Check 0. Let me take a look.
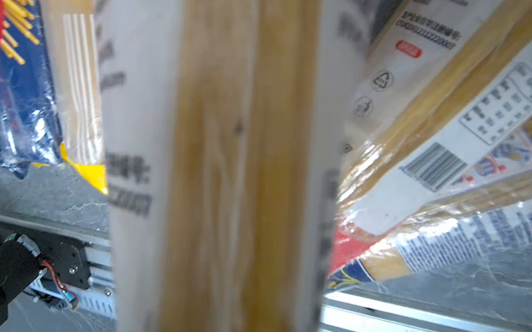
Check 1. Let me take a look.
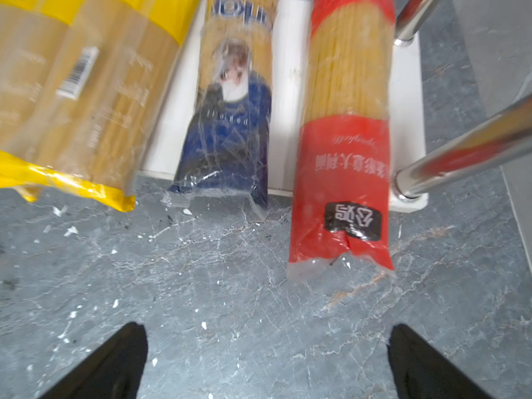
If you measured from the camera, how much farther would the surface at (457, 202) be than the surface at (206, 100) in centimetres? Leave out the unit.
11.3
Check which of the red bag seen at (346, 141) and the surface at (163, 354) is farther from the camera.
surface at (163, 354)
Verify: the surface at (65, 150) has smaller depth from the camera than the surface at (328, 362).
yes
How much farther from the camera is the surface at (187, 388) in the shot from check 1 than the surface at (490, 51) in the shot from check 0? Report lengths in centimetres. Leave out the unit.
8.7
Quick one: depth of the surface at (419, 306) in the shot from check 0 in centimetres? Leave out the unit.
27.1
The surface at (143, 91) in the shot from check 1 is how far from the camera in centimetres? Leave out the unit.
19.2
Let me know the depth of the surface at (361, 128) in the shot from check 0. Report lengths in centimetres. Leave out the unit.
17.2
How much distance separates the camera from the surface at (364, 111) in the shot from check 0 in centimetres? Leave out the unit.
17.3
